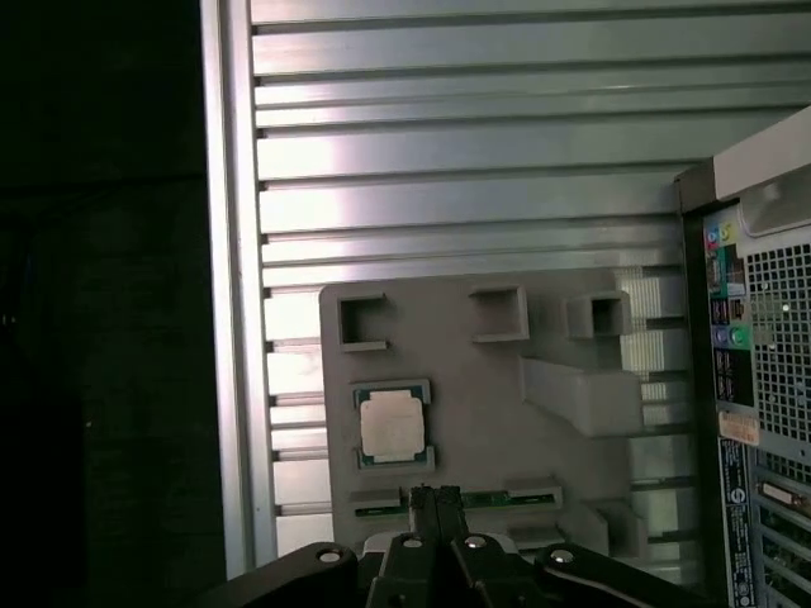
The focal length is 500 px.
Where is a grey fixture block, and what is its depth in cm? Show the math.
Location: (598, 402)
Opposite edges: (577, 430), (585, 371)
Size in pixels = √((585 − 577)² + (430 − 371)²) = 60 px
True size ≈ 2.8 cm
Distance = focal length × true size ÷ size in pixels = 500 × 2.8 ÷ 60 = 23.3 cm
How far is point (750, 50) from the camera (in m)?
0.380
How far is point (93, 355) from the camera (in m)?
1.188
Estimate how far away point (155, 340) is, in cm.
119.0
